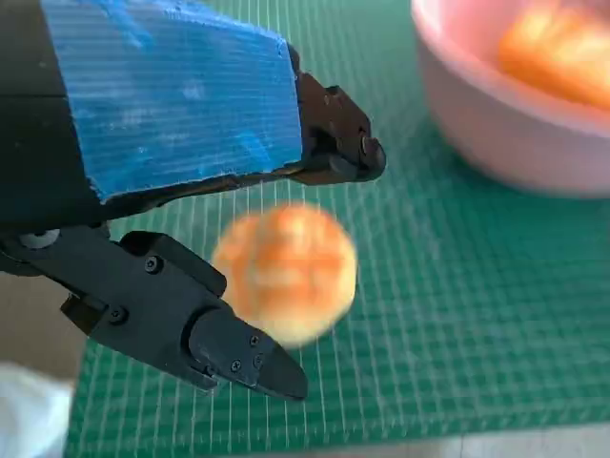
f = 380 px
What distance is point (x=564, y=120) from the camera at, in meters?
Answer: Point (x=564, y=120) sits 0.153 meters from the camera.
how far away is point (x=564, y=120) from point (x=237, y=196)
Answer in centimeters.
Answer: Between point (x=237, y=196) and point (x=564, y=120), the distance is 18.4 centimeters.
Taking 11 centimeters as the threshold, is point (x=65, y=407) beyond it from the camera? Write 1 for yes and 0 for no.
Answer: 1
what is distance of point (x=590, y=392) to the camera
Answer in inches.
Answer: Seen from the camera, point (x=590, y=392) lies at a depth of 7.0 inches.
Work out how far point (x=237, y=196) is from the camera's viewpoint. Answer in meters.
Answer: The z-distance from the camera to point (x=237, y=196) is 0.254 meters.
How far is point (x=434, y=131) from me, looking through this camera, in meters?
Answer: From where the picture was taken, point (x=434, y=131) is about 0.264 meters away.
